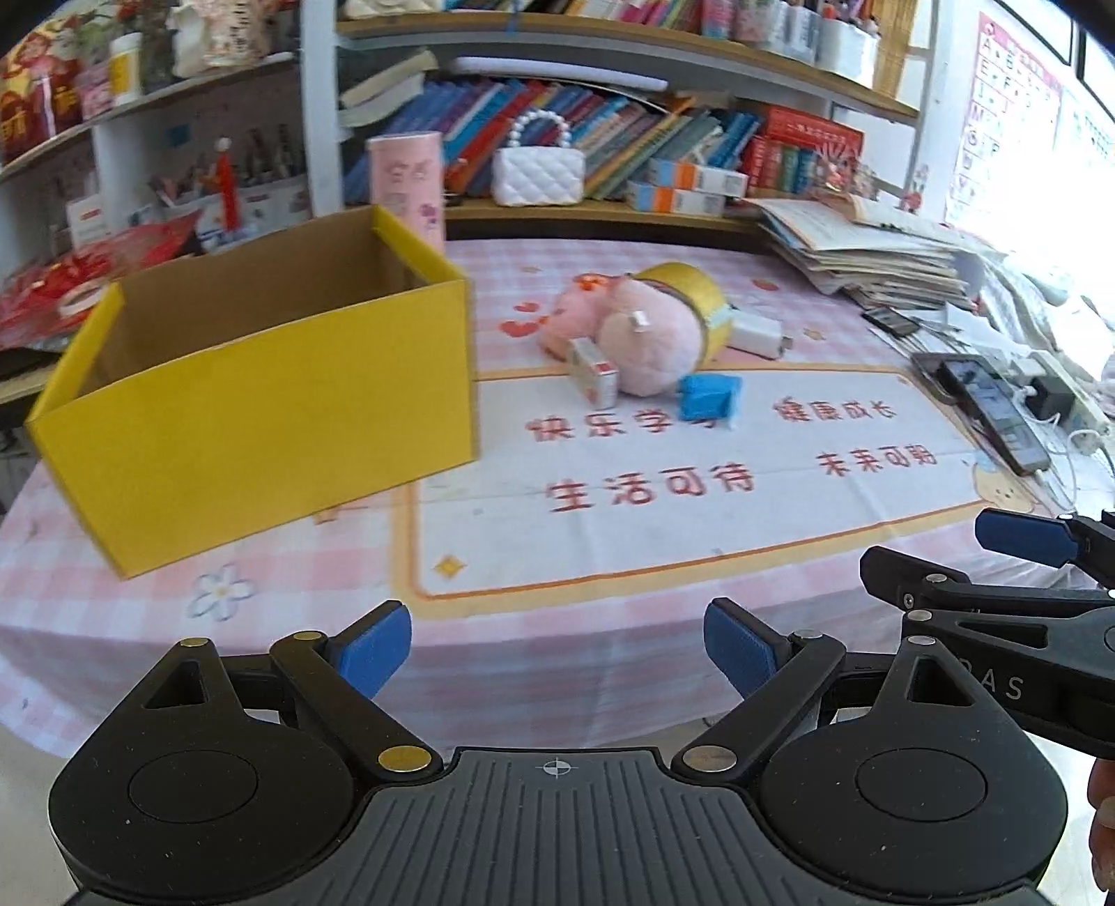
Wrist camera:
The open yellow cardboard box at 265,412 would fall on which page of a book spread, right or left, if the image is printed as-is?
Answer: left
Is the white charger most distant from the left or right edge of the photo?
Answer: left
